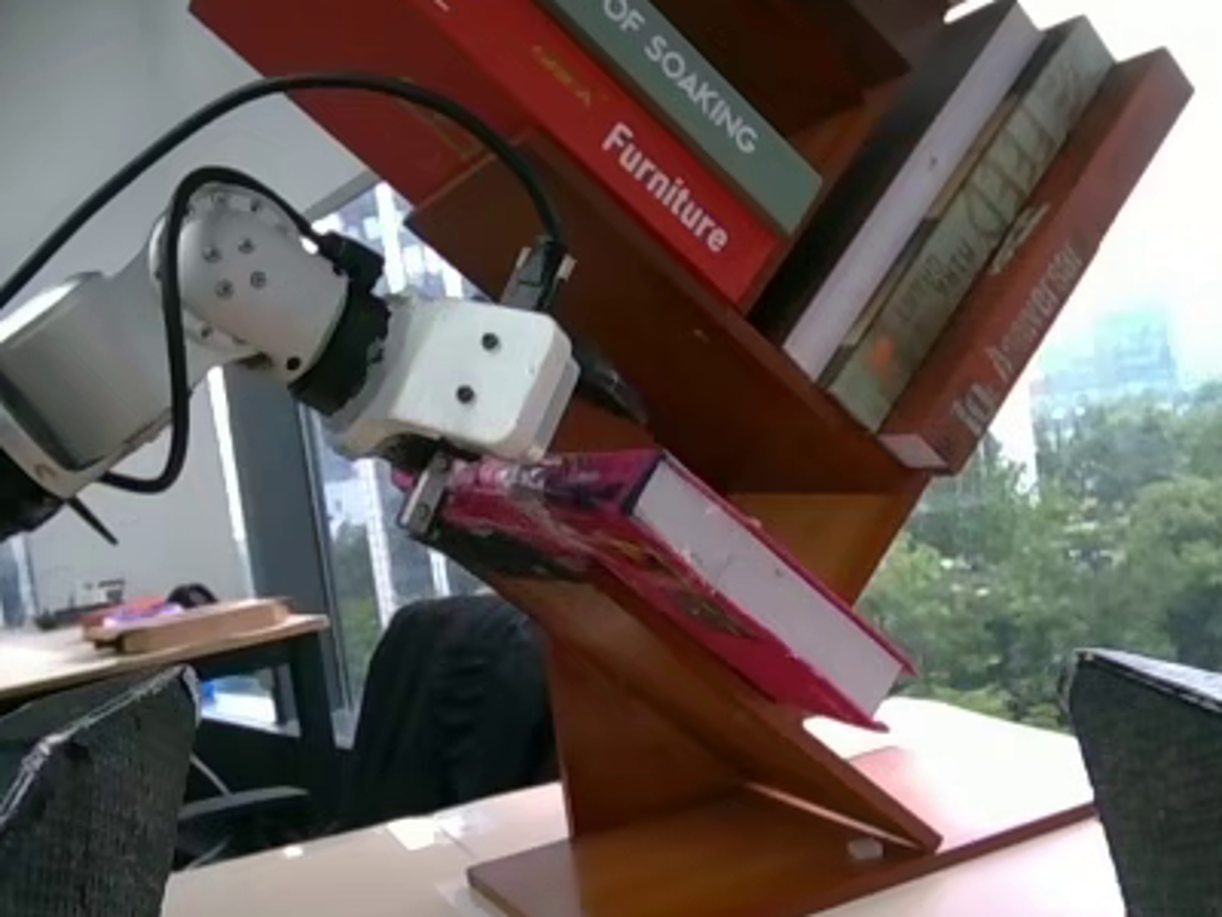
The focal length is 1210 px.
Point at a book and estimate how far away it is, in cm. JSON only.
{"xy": [661, 554], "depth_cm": 39.3}
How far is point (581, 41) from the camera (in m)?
0.440
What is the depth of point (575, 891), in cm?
57.9
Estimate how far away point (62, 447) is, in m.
0.385
